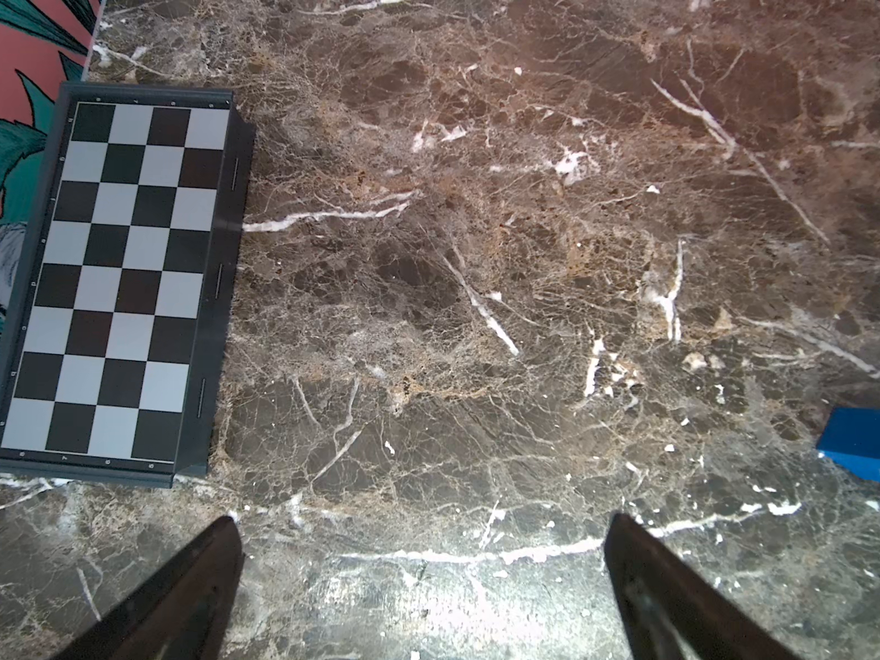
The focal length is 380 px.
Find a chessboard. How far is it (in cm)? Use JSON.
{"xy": [112, 350], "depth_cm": 23.6}
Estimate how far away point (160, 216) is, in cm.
24.9
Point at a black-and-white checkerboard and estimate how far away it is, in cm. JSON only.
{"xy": [101, 382], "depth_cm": 23.3}
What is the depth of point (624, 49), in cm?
30.0
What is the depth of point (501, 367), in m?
0.264
